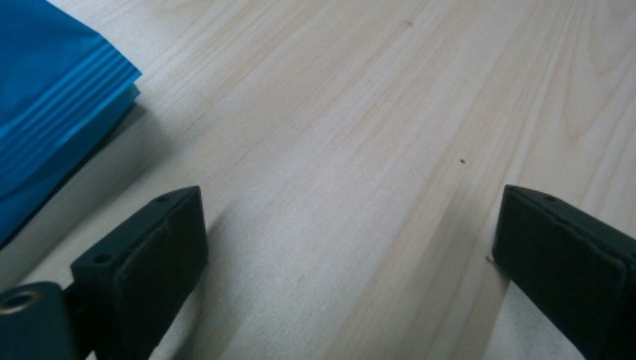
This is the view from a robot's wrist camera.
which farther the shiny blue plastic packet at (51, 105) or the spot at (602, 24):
the spot at (602, 24)
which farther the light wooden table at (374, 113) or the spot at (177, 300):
the light wooden table at (374, 113)
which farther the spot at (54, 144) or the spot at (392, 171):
the spot at (392, 171)
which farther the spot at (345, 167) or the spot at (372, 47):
the spot at (372, 47)
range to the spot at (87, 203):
11 cm
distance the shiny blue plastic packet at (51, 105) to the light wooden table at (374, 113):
10 cm
